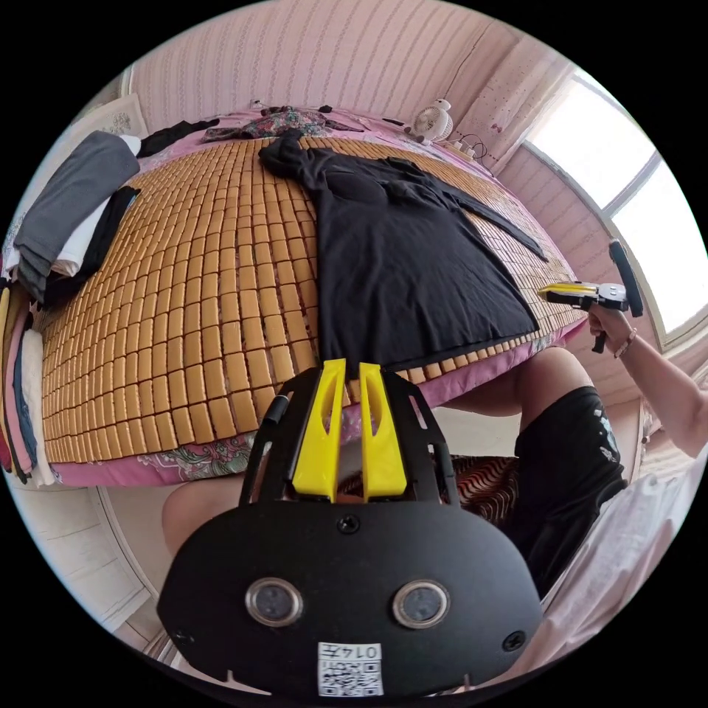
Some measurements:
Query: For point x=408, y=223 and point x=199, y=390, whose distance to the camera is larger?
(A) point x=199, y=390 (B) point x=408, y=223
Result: (B) point x=408, y=223
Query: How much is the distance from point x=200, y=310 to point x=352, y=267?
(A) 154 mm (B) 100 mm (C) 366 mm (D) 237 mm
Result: (D) 237 mm
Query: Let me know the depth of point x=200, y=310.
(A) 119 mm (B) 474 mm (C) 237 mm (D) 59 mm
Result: (C) 237 mm
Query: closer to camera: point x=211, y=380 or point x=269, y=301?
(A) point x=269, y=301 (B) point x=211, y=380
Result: (B) point x=211, y=380
